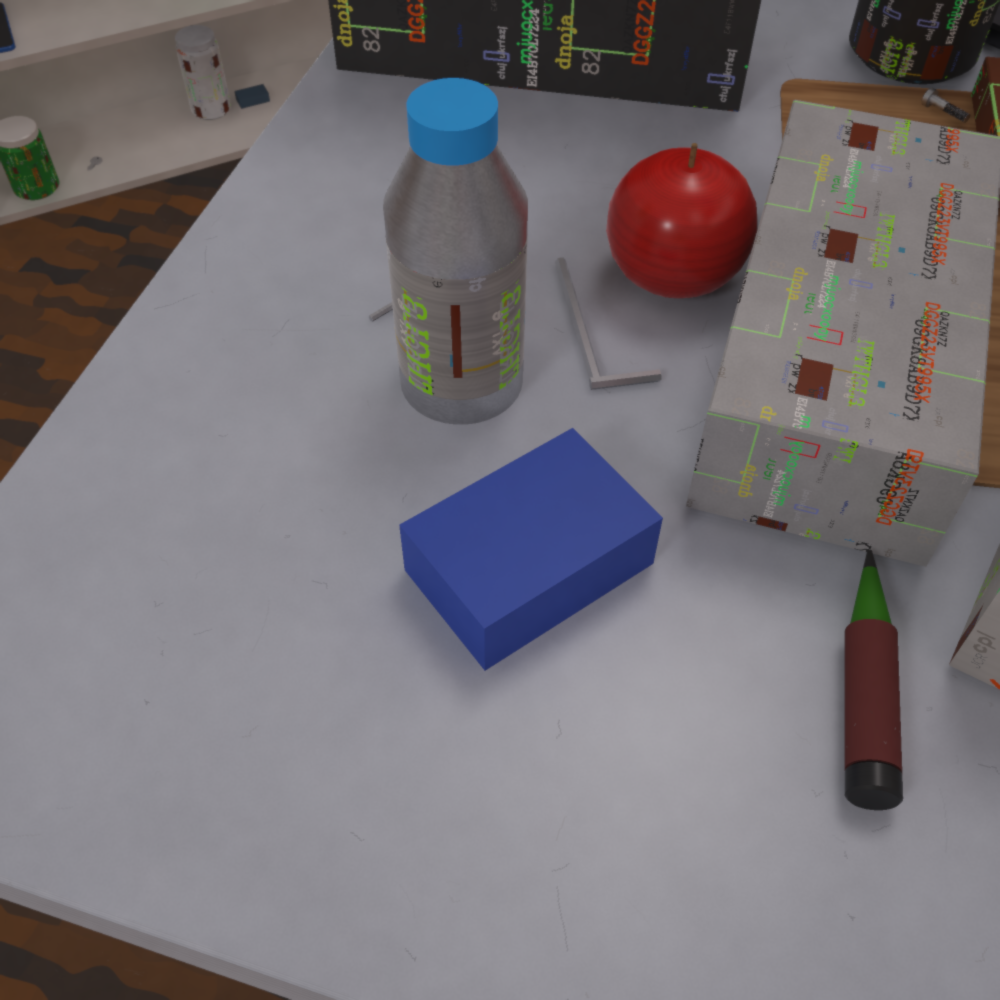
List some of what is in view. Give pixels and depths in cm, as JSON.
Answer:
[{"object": "bolt", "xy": [943, 105], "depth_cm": 57.1}, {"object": "marker", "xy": [872, 699], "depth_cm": 35.6}]

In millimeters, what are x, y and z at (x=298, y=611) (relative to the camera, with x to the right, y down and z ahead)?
(-72, 40, 395)

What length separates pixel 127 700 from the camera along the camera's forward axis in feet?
1.225

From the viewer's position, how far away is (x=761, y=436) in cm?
37.8

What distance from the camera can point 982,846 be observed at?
13.55 inches

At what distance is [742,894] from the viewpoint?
1.099 feet

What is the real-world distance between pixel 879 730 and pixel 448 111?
9.53 inches

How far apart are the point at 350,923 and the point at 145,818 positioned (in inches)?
2.95

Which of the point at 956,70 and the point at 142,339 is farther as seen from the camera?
the point at 956,70

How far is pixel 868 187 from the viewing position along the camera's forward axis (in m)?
0.449

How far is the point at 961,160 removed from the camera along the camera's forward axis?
46.0cm

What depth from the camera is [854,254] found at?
0.424 m

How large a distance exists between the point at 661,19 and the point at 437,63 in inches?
4.77

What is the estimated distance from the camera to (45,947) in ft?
3.843

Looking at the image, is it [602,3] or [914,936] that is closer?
[914,936]

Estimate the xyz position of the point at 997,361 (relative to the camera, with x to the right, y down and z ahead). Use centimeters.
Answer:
(21.2, -5.9, 46.8)

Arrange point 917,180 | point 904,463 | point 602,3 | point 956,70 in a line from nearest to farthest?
point 904,463 → point 917,180 → point 602,3 → point 956,70

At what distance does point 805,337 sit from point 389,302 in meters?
0.188
